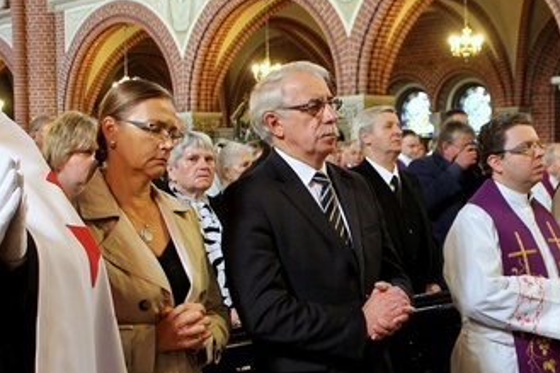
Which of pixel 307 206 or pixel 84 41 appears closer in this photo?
pixel 307 206

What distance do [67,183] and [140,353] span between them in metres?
0.71

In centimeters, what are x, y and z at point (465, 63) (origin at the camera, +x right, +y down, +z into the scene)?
(351, -231, 1881)

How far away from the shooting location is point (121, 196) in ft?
9.49

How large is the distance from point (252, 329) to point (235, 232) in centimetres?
29

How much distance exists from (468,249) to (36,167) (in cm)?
189

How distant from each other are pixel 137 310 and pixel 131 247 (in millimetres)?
191

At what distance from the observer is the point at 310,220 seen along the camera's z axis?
2.91 metres

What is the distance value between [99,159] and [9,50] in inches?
680

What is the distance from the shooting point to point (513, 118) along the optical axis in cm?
387

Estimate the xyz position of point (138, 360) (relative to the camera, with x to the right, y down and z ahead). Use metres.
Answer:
(-0.37, 0.46, 2.63)

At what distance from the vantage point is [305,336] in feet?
8.95

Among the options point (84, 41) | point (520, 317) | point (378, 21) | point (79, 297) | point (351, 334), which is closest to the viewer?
point (79, 297)

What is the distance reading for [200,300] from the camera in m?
2.92

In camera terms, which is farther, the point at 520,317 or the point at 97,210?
the point at 520,317

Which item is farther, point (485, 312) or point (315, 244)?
point (485, 312)

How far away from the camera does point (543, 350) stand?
3.64 m

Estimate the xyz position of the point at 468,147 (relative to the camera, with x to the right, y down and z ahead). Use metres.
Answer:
(1.24, -0.26, 6.48)

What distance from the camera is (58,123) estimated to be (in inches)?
131

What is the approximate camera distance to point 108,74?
19.4m

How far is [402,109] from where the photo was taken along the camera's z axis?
20.7 m

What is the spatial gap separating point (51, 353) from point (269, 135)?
3.86 feet

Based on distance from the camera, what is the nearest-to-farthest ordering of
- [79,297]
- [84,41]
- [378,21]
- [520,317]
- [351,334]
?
[79,297]
[351,334]
[520,317]
[378,21]
[84,41]
